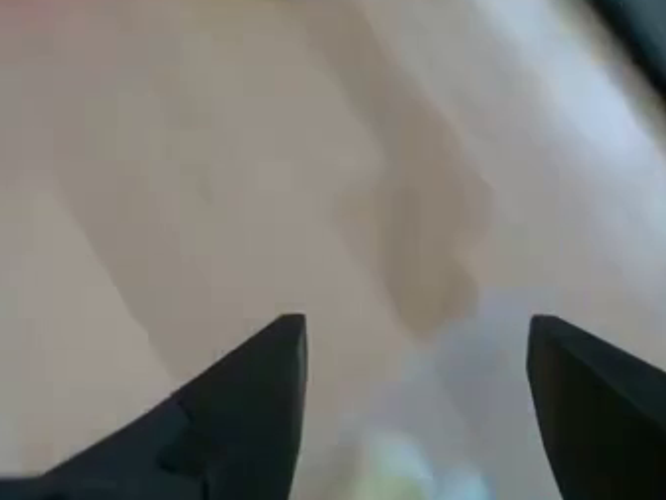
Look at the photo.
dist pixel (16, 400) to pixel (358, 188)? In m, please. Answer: 0.158 m
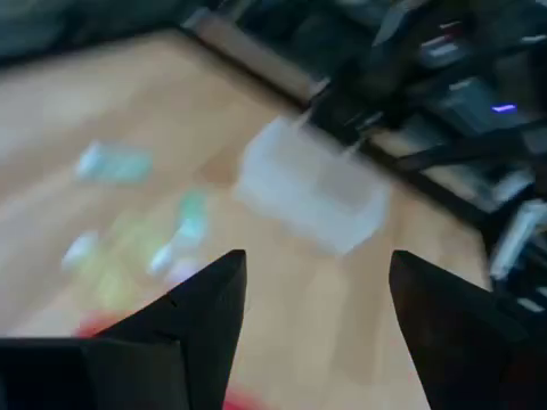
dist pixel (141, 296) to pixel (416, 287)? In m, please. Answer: 0.282 m
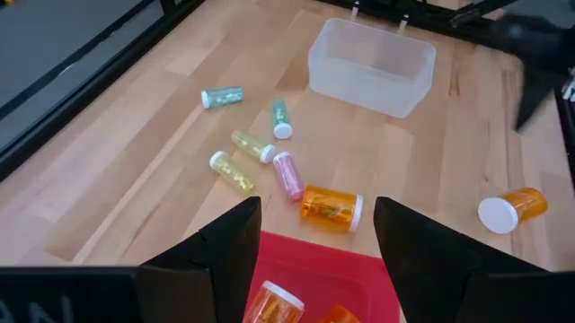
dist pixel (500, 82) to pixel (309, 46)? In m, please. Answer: 0.365 m
